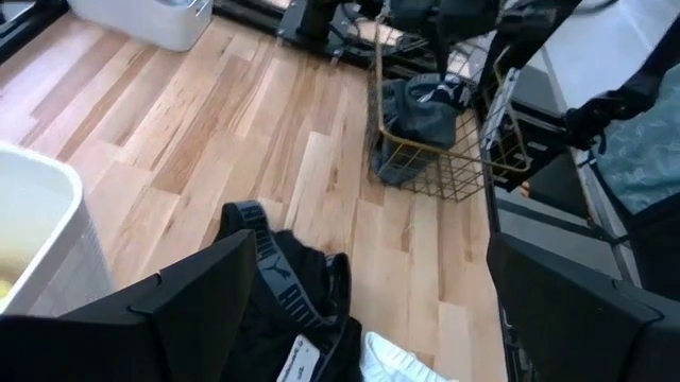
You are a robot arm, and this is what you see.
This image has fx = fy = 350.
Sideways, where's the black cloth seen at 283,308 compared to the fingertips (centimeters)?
7.1 cm left
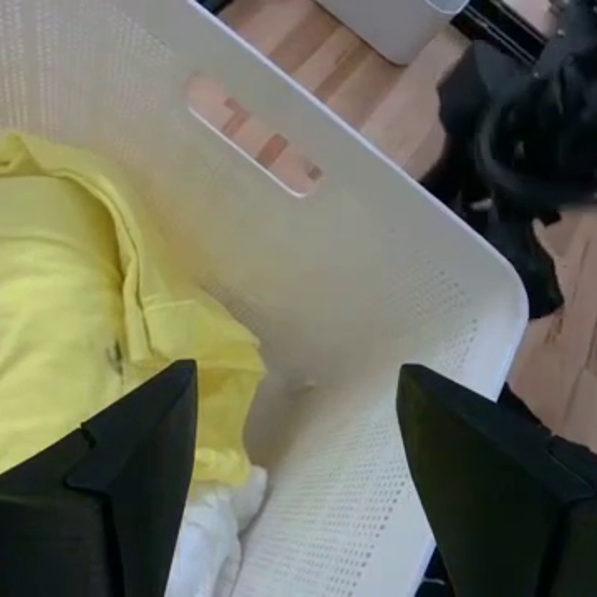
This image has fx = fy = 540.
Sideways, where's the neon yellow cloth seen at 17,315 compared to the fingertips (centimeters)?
11.2 cm left
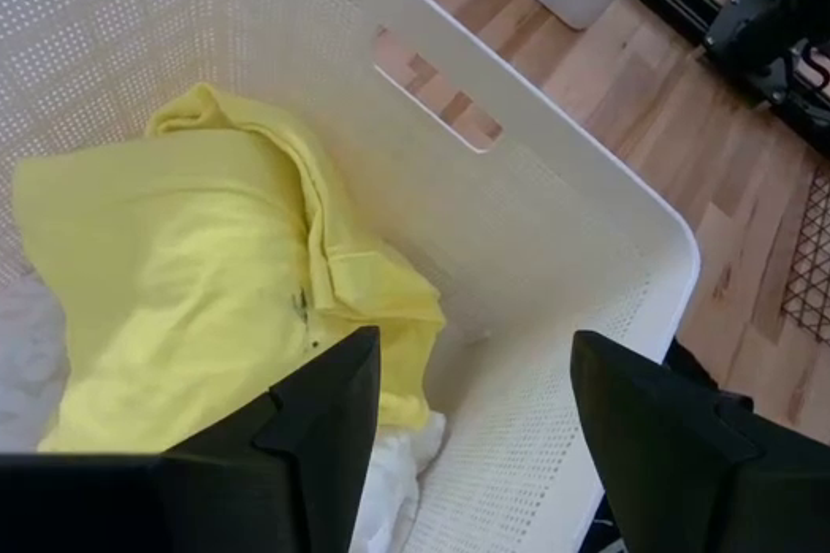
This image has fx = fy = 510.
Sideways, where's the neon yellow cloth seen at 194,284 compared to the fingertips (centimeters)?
11.5 cm left
